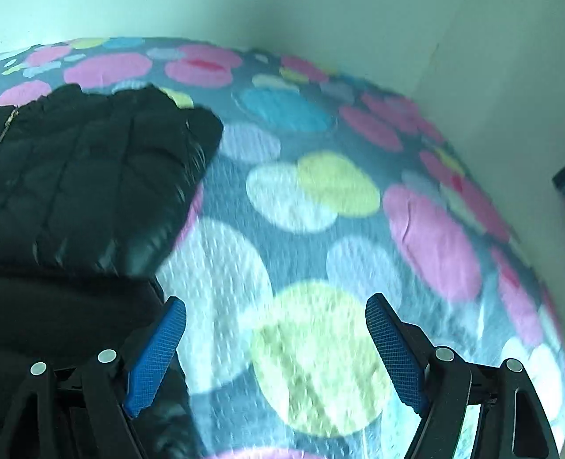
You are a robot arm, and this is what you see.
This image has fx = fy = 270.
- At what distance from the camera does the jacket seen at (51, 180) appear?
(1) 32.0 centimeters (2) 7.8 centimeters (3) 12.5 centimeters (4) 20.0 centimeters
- (3)
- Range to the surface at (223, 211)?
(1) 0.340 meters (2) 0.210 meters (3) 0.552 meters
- (2)
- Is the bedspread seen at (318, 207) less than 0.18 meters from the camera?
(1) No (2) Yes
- (1)
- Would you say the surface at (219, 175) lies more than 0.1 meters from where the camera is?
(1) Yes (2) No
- (1)
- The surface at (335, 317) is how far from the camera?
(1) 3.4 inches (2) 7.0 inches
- (2)
